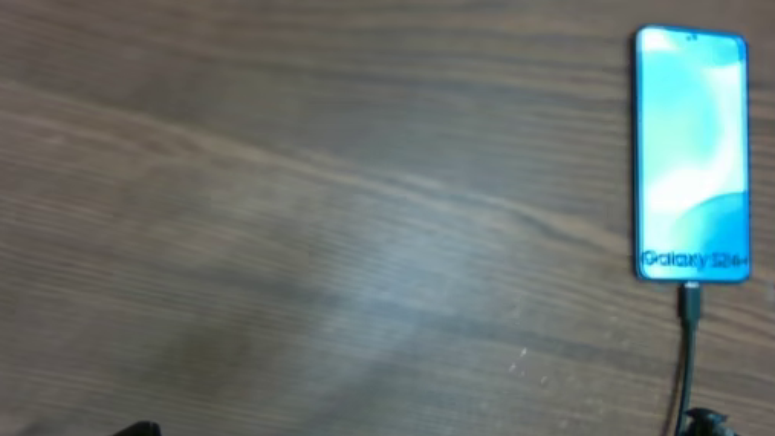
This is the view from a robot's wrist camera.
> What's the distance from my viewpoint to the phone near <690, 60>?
30.4 centimeters.
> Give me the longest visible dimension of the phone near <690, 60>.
15.6 centimeters.
